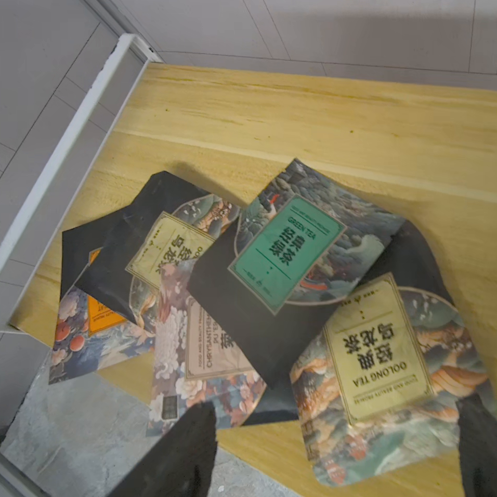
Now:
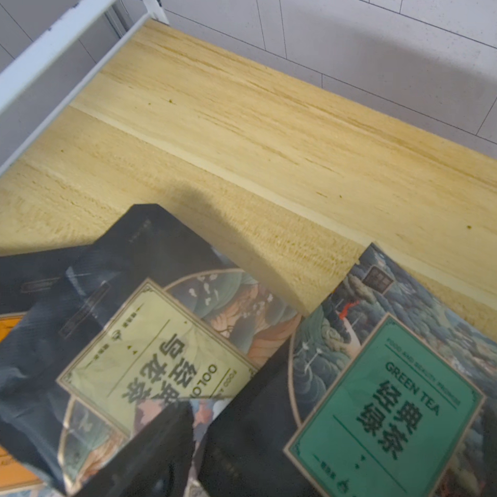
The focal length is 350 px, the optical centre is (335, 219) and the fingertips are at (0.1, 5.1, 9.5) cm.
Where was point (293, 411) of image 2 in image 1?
[238, 256]
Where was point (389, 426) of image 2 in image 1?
[286, 250]
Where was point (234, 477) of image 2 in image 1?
[205, 287]
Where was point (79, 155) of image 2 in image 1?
[122, 157]
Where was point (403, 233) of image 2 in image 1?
[308, 148]
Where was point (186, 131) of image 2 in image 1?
[177, 125]
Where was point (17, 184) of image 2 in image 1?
[93, 183]
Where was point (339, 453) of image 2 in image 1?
[258, 267]
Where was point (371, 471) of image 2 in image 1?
[274, 273]
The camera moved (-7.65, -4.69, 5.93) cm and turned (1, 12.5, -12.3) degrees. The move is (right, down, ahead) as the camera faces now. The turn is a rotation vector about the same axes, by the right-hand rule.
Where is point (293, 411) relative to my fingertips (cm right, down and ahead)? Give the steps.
In image 1: (238, 256)
Lens distortion: small
Without the rotation = (238, 256) rotated by (-1, -12.5, 12.3) degrees = (142, 234)
Parallax in y = 234 − 411 = -177 px
Pixels from centre = 234 − 219 = 15 px
Depth = (focal length × move down − pixels from centre × move ahead) ÷ parallax = (350 × (-4.69) − 15 × 5.93) ÷ (-177) = (-1641.5 − 88.95) ÷ (-177) = -1730.45 ÷ (-177) = 9.8 cm
Right of the camera ≈ -1.1 cm
Down from the camera ≈ 5.0 cm
Offset = (right, down, depth) − fingertips = (-1.1, 5.0, 9.8) − (0.1, 5.1, 9.5) = (-1.2, -0.1, 0.3) cm
Between the fingers? yes
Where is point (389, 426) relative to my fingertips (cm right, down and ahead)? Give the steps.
In image 1: (286, 250)
Lens distortion: small
Without the rotation = (286, 250) rotated by (-1, -12.5, 12.3) degrees = (198, 238)
Parallax in x = 198 − 389 = -191 px
Pixels from centre = 198 − 335 = -137 px
Depth = (focal length × move right − pixels from centre × move ahead) ÷ parallax = (350 × (-7.65) − (-137) × 5.93) ÷ (-191) = (-2677.5 − (-812.41)) ÷ (-191) = -1865.09 ÷ (-191) = 9.8 cm
Right of the camera ≈ 1.5 cm
Down from the camera ≈ 5.4 cm
Offset = (right, down, depth) − fingertips = (1.5, 5.4, 9.8) − (0.1, 5.1, 9.5) = (1.4, 0.3, 0.3) cm
Between the fingers? yes
